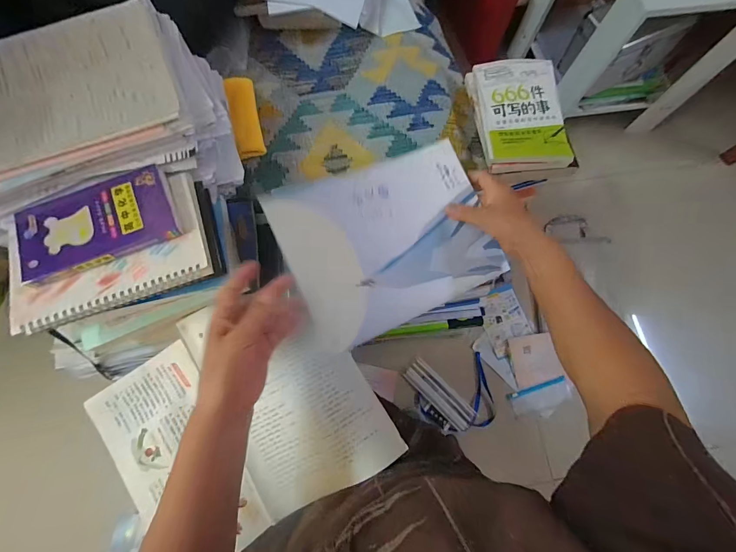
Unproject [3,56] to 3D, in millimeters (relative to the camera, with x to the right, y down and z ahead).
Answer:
(-456, -275, 409)

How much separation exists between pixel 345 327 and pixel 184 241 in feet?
0.704

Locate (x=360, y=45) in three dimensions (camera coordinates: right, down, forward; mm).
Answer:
(-14, -446, 632)

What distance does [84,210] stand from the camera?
382 mm

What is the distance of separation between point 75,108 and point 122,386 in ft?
1.173

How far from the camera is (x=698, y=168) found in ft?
3.349

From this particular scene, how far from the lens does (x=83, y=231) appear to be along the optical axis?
0.371 meters

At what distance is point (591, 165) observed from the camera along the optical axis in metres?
1.249

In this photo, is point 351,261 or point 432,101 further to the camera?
point 432,101

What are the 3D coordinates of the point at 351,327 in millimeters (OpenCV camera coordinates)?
(-20, 61, 392)

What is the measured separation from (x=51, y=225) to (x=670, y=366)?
1583 mm

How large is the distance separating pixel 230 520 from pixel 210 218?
0.334m

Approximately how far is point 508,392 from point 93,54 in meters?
1.026

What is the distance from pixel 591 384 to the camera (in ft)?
1.168

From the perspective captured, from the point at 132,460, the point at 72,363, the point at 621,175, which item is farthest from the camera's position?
the point at 621,175

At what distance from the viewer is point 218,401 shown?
0.989 feet

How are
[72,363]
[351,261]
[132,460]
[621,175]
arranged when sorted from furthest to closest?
[621,175] > [72,363] > [132,460] > [351,261]

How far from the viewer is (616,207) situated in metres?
1.246

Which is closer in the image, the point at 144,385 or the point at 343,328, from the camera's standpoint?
the point at 343,328

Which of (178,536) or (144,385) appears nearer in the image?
(178,536)

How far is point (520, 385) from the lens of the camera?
85.1 centimetres

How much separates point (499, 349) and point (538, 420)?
0.627 feet

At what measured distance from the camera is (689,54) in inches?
33.25
